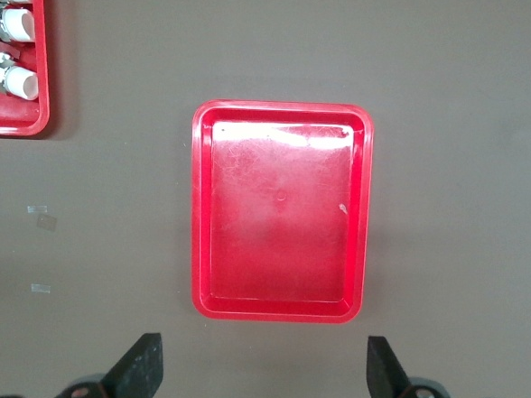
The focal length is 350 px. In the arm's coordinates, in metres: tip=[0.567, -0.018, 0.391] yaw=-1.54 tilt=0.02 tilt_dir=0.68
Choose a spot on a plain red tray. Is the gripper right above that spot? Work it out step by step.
Plain red tray: at (279, 225)
Going straight down, the gripper lands at: (285, 229)
Gap right in the image: about -0.010 m
Gap up in the image: about 0.007 m
Image right, in the arm's axes = (cos(yaw), sin(yaw)) = (cos(-1.54), sin(-1.54)) = (0.031, -1.000)
Image up, in the arm's axes = (-sin(yaw), cos(yaw)) = (1.000, 0.031)
Move = gap right * image right + gap up * image up = -0.010 * (0.031, -1.000) + 0.007 * (1.000, 0.031) = (0.007, 0.010) m
Target = tip + move = (0.567, -0.018) + (0.007, 0.010) = (0.574, -0.008) m
Length of the move = sqrt(0.007^2 + 0.010^2) = 0.012 m
Lined up (within 0.02 m)? 0.012 < 0.02, so yes
